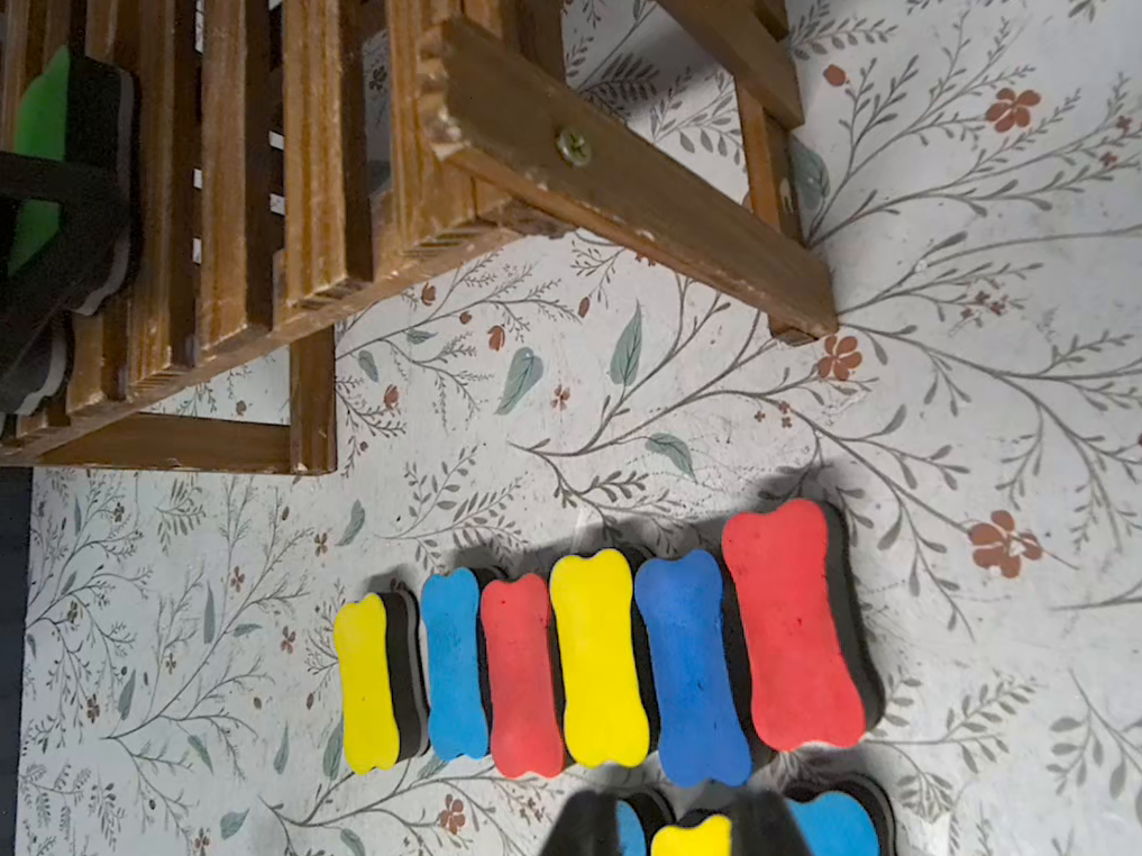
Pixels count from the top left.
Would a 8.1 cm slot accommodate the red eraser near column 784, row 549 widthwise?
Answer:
yep
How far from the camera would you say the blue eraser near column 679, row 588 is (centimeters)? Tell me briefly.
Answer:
I'd say 26.3 cm.
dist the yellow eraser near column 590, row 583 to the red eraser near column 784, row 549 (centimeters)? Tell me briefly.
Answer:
Straight line: 8.1 cm.
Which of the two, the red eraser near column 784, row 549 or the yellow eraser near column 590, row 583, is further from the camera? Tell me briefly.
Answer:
That's the yellow eraser.
